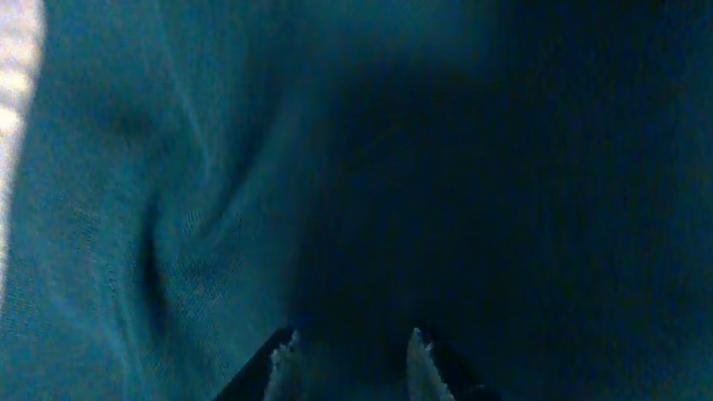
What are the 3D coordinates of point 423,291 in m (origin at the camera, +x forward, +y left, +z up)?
(0.110, -0.017, -0.023)

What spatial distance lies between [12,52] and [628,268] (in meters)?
0.181

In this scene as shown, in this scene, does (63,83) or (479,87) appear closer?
(479,87)

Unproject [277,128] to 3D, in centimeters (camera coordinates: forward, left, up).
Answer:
(11.6, 2.1, 1.9)

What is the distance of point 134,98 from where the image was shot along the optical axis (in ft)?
0.428

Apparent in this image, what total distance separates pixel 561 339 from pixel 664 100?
0.187ft

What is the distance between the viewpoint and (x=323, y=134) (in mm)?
113

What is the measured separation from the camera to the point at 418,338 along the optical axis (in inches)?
3.74

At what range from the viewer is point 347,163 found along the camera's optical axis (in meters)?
0.113

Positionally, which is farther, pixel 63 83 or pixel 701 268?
pixel 63 83

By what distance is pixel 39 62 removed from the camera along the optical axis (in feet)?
0.432

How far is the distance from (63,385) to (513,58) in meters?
0.169

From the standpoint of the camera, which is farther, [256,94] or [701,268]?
[256,94]

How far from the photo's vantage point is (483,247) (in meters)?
0.106

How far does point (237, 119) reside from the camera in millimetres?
119

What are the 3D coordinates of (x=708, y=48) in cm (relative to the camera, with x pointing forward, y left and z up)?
(8.9, -7.2, 3.1)

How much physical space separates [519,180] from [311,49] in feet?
0.199

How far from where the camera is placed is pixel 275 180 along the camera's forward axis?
0.118 m

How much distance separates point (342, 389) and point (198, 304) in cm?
4.8

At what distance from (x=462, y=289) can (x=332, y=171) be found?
0.044 metres

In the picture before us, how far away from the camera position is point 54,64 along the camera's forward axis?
0.132 metres
